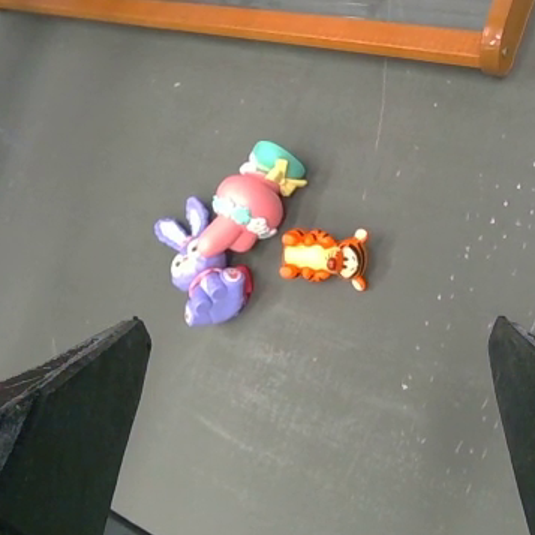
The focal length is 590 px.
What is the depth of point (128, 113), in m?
0.451
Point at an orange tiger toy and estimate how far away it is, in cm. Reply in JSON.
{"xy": [313, 255], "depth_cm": 33.1}
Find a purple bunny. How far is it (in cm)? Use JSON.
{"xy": [218, 289], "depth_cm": 33.6}
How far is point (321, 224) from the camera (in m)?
0.362
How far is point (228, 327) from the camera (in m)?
0.366
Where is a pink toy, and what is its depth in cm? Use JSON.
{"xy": [248, 204], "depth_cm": 33.8}
